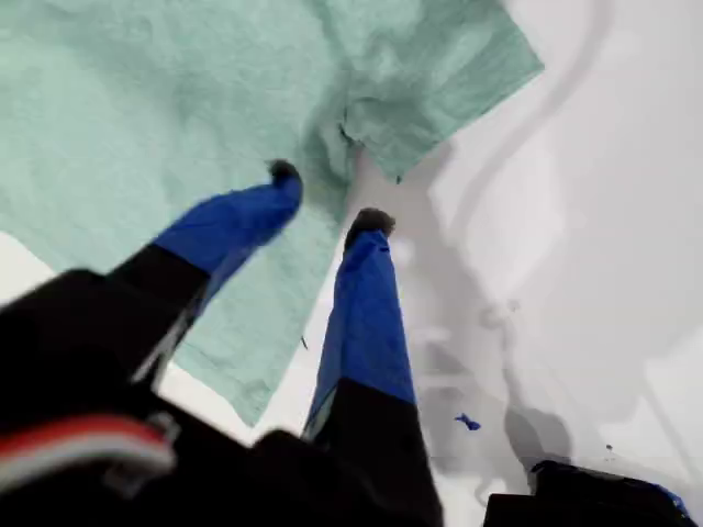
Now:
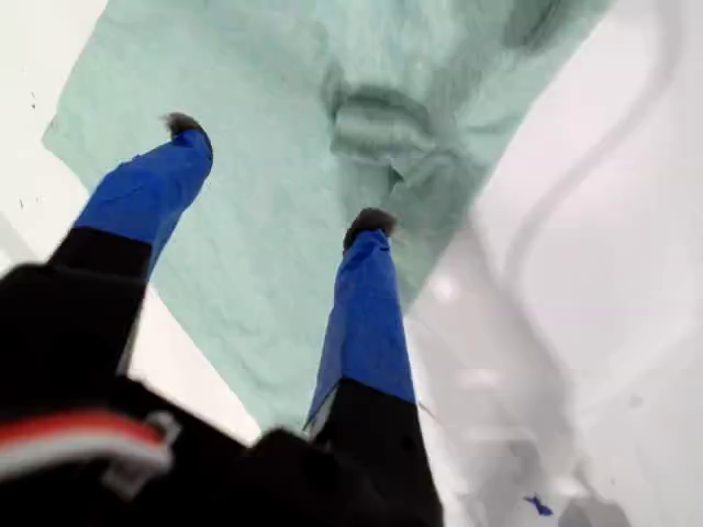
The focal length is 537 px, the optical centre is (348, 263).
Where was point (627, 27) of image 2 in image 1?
out of view
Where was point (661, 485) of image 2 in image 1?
[563, 374]
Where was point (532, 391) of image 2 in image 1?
[434, 316]
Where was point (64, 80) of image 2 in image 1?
out of view
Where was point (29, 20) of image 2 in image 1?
out of view
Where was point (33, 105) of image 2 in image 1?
out of view
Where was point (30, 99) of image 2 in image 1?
out of view
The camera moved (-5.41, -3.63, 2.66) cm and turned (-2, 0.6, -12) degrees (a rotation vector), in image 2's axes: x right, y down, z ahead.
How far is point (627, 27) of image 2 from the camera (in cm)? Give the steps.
Same point in image 1: out of view, so can't triangulate
Depth by eye ≈ 21.3 cm
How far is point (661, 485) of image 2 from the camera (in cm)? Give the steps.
Same point in image 1: (563, 374)
Lens distortion: small
Corrected for the turn = (563, 374) rotated by (2, -0.6, 12) degrees = (529, 395)
Parallax in x = 529 − 661 = -132 px
Pixels from centre = 529 − 348 = 181 px
Depth = (focal length × move right − pixels from centre × move ahead) / parallax = (537 × (-5.41) − 181 × 2.66) / (-132) = (-2905.17 − 481.46) / (-132) = -3386.63 / (-132) = 25.7 cm
